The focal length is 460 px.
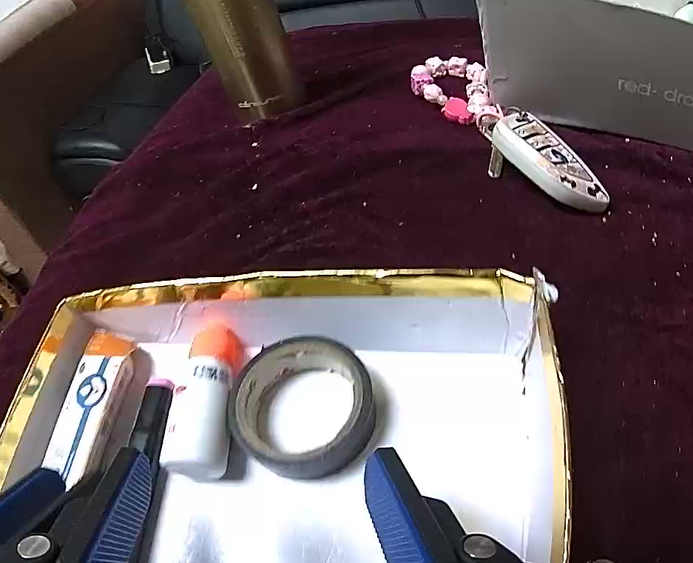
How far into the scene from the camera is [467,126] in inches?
11.67

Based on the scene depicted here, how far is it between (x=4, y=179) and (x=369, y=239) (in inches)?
44.46

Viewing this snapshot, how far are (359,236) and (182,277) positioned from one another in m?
0.10

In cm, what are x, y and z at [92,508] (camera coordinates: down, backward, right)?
(4.7, -7.5, -5.1)

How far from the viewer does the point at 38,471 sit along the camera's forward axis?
0.453 ft

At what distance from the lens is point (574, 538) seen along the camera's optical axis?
0.14 m

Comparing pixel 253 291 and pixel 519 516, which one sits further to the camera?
pixel 253 291

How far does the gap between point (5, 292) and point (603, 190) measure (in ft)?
5.19

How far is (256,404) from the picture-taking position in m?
0.19

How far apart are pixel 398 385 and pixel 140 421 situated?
11.3 cm

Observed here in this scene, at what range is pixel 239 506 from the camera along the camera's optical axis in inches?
6.35

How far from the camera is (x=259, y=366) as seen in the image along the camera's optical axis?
7.31 inches

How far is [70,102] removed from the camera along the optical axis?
1.08m

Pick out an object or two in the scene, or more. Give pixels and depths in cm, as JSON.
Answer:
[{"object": "tape", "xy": [313, 462], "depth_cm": 15.7}]

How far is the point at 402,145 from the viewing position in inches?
11.58

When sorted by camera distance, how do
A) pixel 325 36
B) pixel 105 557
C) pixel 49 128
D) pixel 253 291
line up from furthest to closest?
1. pixel 49 128
2. pixel 325 36
3. pixel 253 291
4. pixel 105 557

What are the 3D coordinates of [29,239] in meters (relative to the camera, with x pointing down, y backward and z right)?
(-0.148, -1.042, -0.865)
